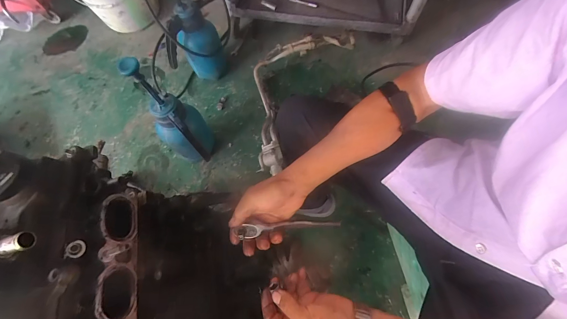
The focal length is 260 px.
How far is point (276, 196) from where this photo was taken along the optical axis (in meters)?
0.368

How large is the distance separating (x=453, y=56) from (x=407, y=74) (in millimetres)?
68

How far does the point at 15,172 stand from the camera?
26.6 centimetres

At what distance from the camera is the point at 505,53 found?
0.255 m

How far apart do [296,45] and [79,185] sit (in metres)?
0.776

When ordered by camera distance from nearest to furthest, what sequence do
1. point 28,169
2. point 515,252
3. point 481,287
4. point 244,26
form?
1. point 28,169
2. point 515,252
3. point 481,287
4. point 244,26

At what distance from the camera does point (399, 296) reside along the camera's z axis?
725 mm

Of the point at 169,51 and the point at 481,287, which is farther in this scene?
the point at 169,51

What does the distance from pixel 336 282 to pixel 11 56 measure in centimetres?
148.6

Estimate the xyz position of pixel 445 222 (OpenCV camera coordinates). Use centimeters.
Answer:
(24.4, 9.5, 39.7)

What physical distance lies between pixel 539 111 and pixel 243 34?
1.012 meters

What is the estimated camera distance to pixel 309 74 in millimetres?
988

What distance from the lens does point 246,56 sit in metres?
1.142

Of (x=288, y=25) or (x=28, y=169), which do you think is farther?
(x=288, y=25)

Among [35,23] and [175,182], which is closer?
[175,182]

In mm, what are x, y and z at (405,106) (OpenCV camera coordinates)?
(168, -72, 361)

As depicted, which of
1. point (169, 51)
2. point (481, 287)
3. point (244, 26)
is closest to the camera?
point (481, 287)

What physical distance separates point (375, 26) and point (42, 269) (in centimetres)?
112.4

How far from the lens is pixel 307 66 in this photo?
1.031 m

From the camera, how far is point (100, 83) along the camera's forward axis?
1.045 meters

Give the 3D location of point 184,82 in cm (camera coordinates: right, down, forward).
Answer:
(-39.7, -31.1, 105.9)

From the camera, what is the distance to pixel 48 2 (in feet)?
3.513

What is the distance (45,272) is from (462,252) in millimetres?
505
